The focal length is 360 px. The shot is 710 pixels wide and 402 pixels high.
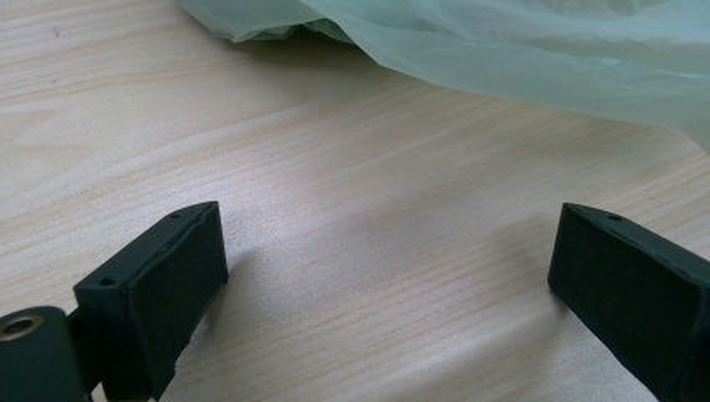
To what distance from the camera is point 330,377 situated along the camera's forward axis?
0.298ft

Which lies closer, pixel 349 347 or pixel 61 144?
pixel 349 347

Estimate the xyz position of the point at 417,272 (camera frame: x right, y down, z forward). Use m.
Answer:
(0.018, 0.020, 0.103)

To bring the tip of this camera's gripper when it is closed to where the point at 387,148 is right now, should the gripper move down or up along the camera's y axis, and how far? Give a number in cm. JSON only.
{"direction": "up", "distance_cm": 2.5}

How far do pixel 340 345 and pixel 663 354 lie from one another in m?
0.066

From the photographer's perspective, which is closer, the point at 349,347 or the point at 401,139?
the point at 349,347

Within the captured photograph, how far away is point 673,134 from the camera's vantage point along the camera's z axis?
12.3 cm

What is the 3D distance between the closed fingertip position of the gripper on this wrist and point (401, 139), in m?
0.030

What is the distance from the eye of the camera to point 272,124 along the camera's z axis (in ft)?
0.414

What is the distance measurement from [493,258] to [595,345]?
3.3cm

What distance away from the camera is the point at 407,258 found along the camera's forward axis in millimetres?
104

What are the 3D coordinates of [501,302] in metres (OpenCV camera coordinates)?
(0.040, 0.028, 0.099)

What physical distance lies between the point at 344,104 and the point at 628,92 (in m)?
0.100

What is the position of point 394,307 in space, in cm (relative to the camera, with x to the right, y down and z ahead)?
(1.1, 2.9, 9.8)

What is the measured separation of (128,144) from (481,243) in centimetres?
11.9

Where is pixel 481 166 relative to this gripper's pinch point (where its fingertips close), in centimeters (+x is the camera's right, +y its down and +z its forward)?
(3.2, -1.9, 0.5)

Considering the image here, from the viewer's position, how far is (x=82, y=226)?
109 millimetres

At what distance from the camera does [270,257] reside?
0.344ft

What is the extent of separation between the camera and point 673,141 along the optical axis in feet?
0.399

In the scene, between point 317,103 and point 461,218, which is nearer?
point 461,218

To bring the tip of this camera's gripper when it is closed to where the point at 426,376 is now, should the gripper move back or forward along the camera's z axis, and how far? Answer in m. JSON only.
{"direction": "back", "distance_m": 0.023}

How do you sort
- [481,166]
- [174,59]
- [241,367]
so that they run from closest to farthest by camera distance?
[241,367], [481,166], [174,59]

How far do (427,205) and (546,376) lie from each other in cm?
5.4

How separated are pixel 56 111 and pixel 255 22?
0.257 ft

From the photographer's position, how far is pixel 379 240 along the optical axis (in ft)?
0.351

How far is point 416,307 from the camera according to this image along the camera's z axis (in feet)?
0.323

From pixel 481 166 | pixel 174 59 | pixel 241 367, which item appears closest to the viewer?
pixel 241 367
